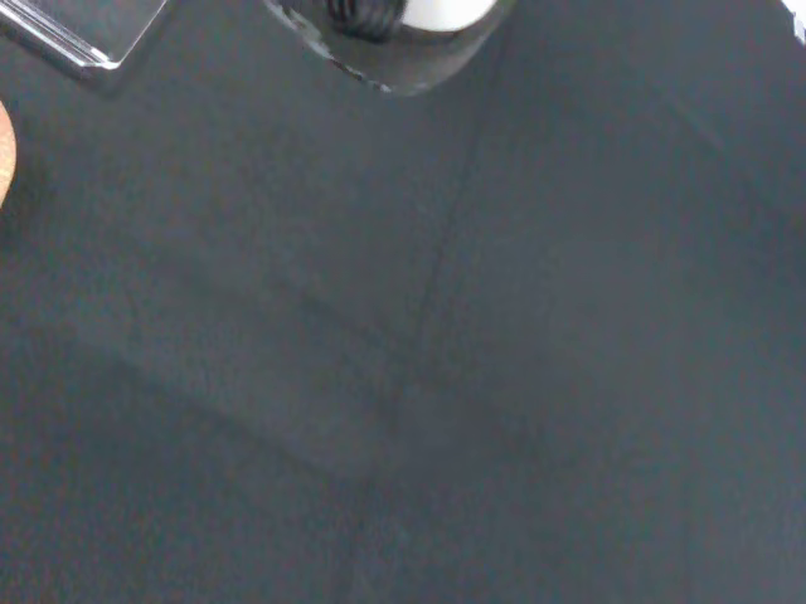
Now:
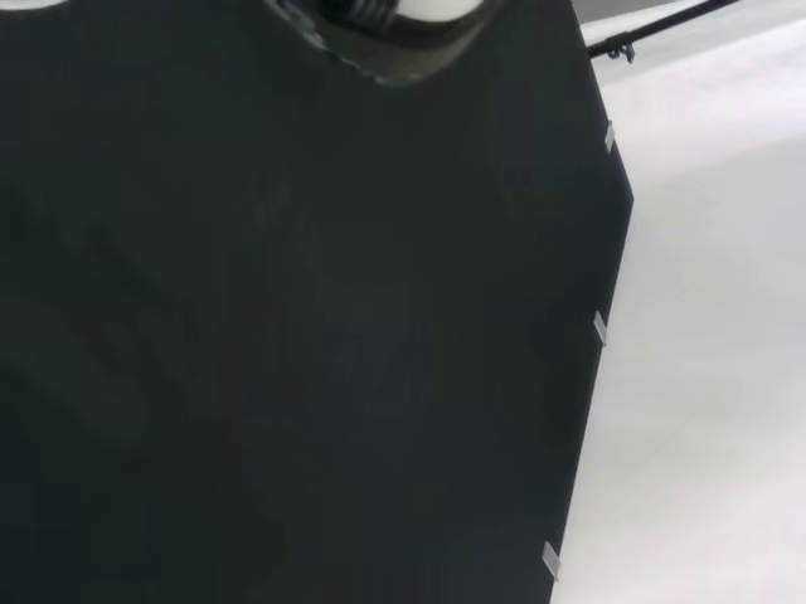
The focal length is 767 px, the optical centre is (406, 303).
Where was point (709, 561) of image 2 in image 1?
out of view
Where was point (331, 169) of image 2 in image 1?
[484, 147]
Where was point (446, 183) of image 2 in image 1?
[618, 127]
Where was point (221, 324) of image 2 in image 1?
[414, 327]
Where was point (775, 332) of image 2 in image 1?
out of view
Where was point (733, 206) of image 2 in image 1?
out of view
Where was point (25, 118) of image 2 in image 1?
[171, 180]
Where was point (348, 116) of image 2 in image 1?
[486, 90]
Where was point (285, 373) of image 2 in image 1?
[498, 362]
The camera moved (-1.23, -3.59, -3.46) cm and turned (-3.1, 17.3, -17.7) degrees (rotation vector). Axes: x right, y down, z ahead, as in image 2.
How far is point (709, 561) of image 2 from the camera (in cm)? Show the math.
In image 1: out of view, so can't triangulate
Estimated depth ≈ 70.7 cm
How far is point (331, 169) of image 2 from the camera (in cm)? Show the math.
In image 1: (484, 147)
Lens distortion: small
Without the rotation = (484, 147) rotated by (3.1, -17.3, 17.7) degrees = (305, 98)
Shift in y = 98 - 169 = -71 px
Pixels from centre = 98 - 303 = -205 px
Depth = (focal length · move down - pixels from centre · move ahead) / shift = (767 · (-3.59) - (-205) · (-3.46)) / (-71) = (-2753.53 - 709.3) / (-71) = -3462.83 / (-71) = 48.8 cm
